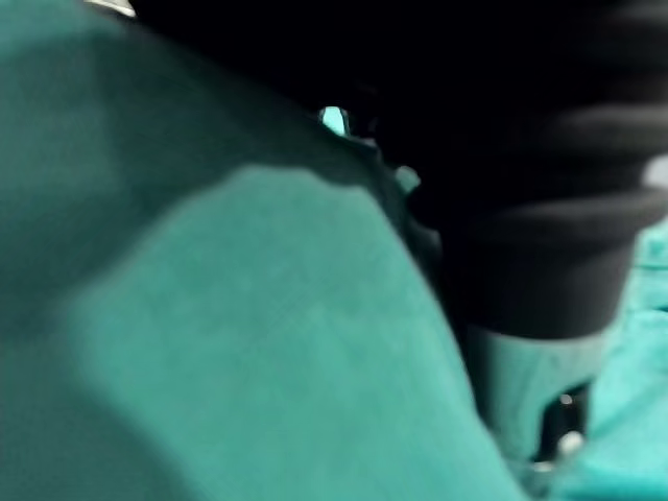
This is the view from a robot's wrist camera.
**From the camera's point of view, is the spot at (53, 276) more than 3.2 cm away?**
Yes.

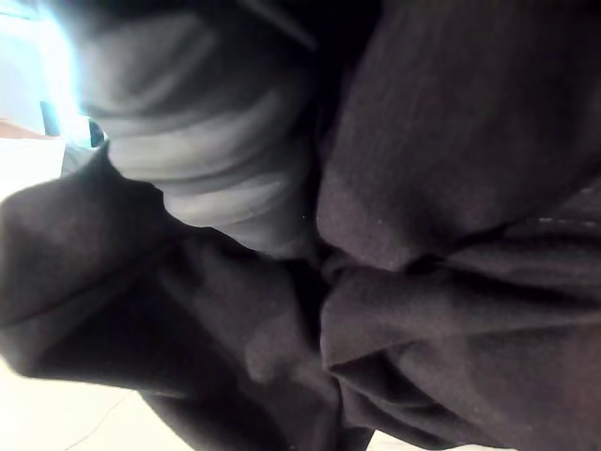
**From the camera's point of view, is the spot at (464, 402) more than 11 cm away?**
No.

